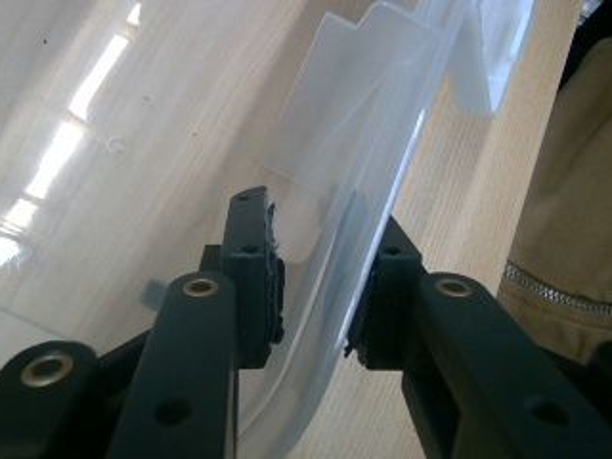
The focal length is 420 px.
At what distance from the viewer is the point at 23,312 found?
140 millimetres

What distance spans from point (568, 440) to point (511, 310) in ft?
0.643

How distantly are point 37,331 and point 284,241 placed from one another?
0.096m

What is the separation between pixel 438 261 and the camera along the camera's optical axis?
0.184 metres

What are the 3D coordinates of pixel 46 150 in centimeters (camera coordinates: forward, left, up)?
(15.1, 9.9, 3.0)

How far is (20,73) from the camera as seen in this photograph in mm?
153

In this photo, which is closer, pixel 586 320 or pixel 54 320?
pixel 54 320

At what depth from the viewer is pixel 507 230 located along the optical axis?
196 millimetres

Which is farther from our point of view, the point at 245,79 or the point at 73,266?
the point at 245,79

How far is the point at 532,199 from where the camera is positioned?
24.1cm

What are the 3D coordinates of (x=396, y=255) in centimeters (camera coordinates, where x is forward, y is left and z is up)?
(8.5, -1.8, -0.5)

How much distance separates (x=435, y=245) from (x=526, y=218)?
86 mm

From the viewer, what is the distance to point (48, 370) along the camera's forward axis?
0.189 feet

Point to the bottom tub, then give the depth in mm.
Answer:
(58, 173), 150 mm

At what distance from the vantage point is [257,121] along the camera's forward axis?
17.4 cm

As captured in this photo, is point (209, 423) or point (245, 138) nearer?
point (209, 423)

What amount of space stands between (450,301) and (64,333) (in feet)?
0.436

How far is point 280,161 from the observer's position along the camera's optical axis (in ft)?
0.568
